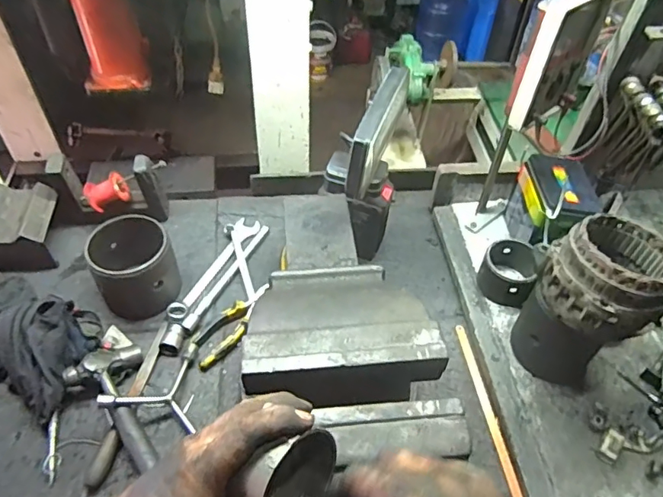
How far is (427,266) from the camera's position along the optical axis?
0.949 metres

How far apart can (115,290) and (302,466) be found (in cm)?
53.4

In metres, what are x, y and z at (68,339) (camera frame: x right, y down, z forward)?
(-0.378, 0.131, 0.745)

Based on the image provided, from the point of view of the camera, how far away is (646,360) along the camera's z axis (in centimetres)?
78.5

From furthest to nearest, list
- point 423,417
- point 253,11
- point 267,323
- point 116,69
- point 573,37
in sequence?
1. point 116,69
2. point 253,11
3. point 573,37
4. point 267,323
5. point 423,417

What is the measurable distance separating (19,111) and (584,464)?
143.9 centimetres

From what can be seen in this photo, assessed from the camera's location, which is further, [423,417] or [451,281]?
[451,281]

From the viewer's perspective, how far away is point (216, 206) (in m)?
1.018

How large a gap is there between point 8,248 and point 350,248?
0.586m

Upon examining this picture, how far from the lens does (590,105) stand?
2.806 ft

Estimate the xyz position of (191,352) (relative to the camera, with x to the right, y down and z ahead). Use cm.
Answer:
(-21.5, 16.0, 79.8)

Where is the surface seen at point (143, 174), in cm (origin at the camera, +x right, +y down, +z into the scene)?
(-32.0, -12.5, 88.5)

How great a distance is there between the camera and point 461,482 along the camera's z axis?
0.333m

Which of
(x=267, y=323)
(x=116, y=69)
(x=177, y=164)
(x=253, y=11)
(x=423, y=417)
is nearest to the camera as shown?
(x=423, y=417)

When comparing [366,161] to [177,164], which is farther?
[177,164]

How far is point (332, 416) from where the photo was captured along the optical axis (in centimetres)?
46.0

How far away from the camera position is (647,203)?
40.43 inches

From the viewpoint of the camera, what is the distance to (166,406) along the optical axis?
2.462ft

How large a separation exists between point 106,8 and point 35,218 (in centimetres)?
41.6

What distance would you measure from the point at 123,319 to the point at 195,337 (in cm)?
13.5

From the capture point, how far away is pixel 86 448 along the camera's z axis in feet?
2.337

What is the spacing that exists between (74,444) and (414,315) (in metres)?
0.521
